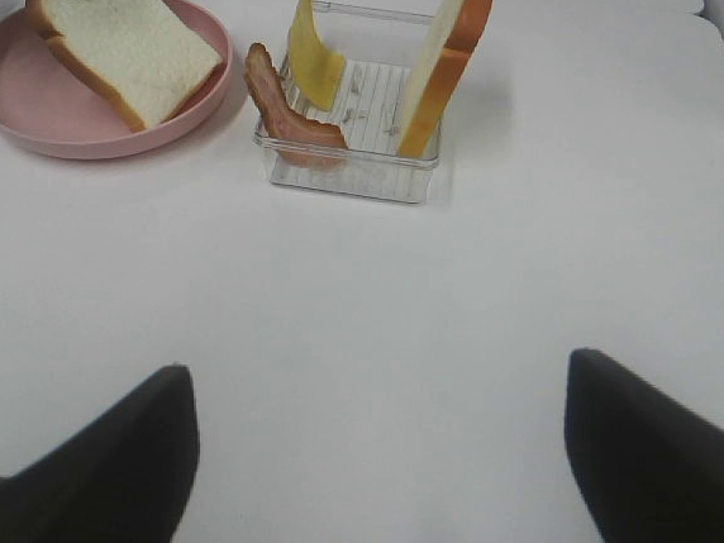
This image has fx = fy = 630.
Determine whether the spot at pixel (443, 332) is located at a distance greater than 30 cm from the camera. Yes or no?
Yes.
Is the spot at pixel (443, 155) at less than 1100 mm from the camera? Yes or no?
Yes.
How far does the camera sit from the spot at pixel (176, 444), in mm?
109
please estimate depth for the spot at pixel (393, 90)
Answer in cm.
55.3
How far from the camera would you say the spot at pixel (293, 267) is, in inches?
17.0
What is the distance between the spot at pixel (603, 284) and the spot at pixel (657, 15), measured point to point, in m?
0.371
